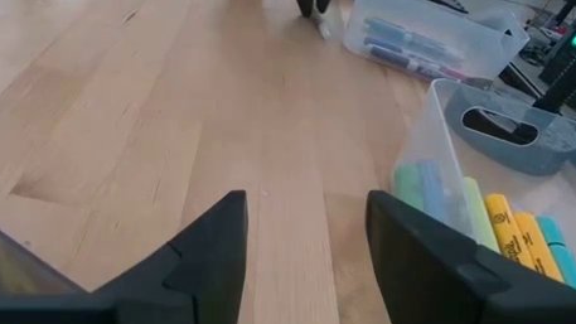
Work out how far the spot at pixel (329,182) is from the camera's viewpoint.
Options: 31.5 centimeters | 64.5 centimeters
Answer: 31.5 centimeters
Give the depth of the spot at pixel (301,260) relative to the camera.
Options: 25.2 centimeters | 119.9 centimeters | 55.0 centimeters | 261.5 centimeters
Answer: 25.2 centimeters
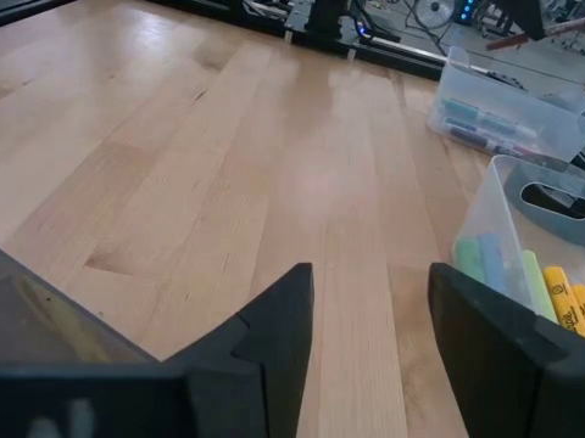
Work out how far the spot at pixel (271,72) is from the camera's viewpoint.
Options: 52.8 centimeters | 237.1 centimeters | 111.9 centimeters
Answer: 52.8 centimeters
Give the depth of the spot at pixel (475,298) relative to the camera.
Options: 4.0 centimeters | 1.1 centimeters | 2.1 centimeters | 7.7 centimeters
Answer: 7.7 centimeters
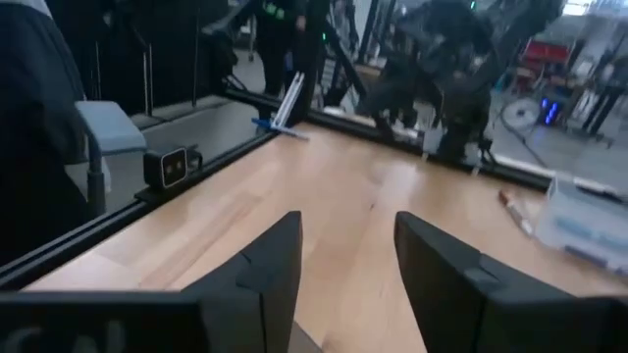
Work out how far the spot at pixel (502,206) is from the camera's viewpoint.
Options: 191.4 centimeters | 58.6 centimeters | 105.9 centimeters
Answer: 58.6 centimeters
Give the depth of the spot at pixel (501,141) relative to the camera.
Options: 64.2 centimeters | 290.6 centimeters | 175.6 centimeters | 106.2 centimeters
Answer: 290.6 centimeters
